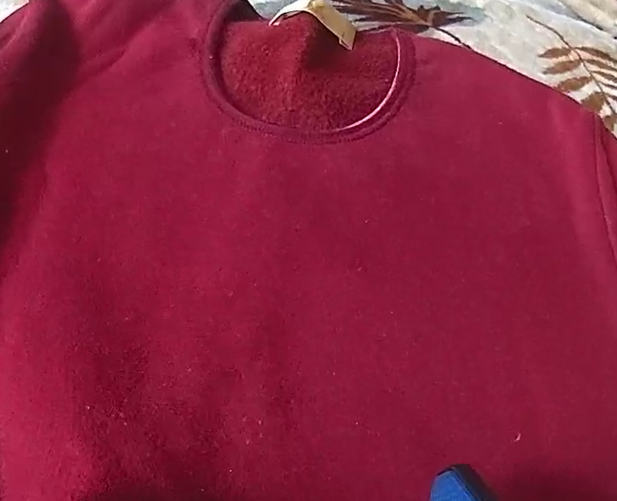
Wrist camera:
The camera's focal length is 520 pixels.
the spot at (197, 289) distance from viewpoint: 0.162 metres
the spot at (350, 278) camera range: 0.173 metres
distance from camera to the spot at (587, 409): 0.153 metres
